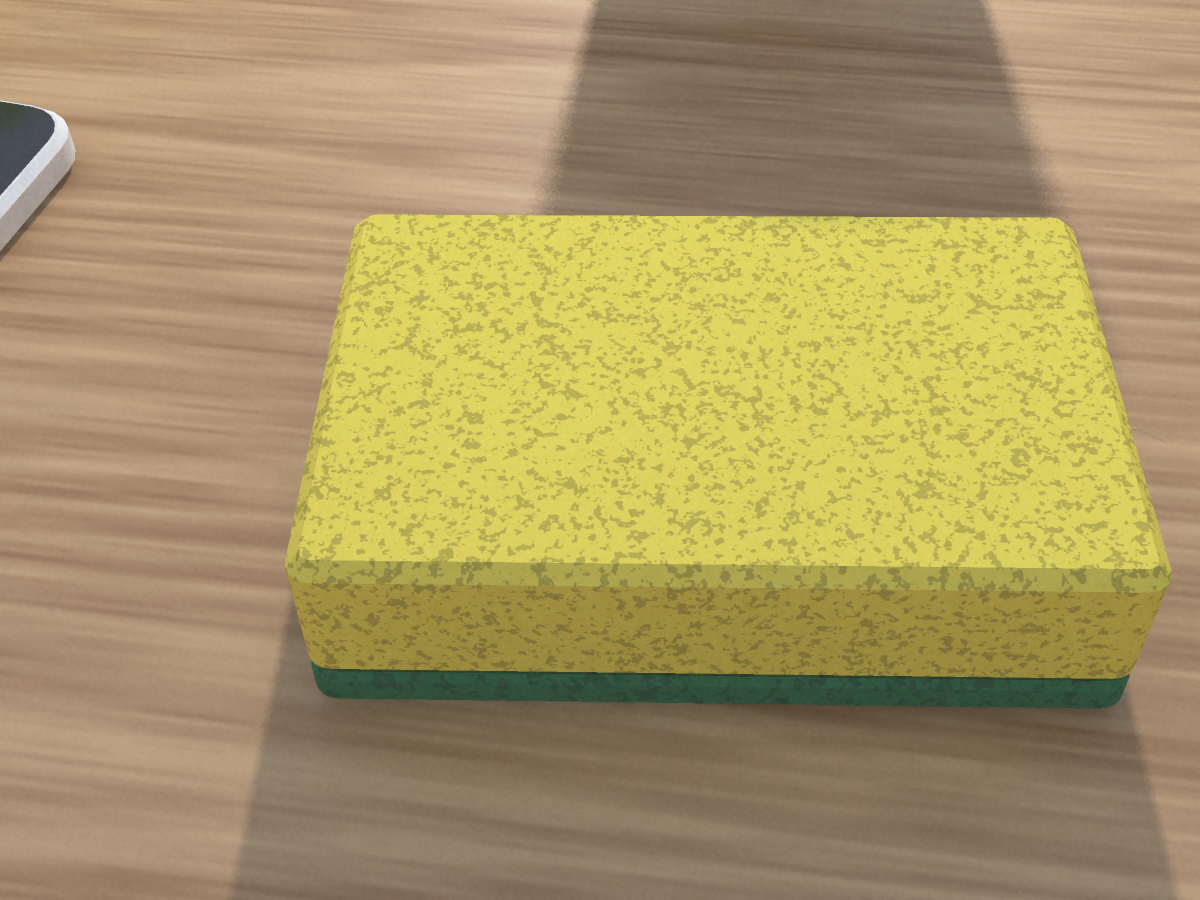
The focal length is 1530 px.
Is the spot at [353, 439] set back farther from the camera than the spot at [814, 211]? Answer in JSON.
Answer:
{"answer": false}
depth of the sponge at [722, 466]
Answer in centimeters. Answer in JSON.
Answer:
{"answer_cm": 19.7}
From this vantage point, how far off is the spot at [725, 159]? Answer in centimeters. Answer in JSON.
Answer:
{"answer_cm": 28.7}
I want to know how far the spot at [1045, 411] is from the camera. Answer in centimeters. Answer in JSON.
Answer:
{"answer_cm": 20.3}
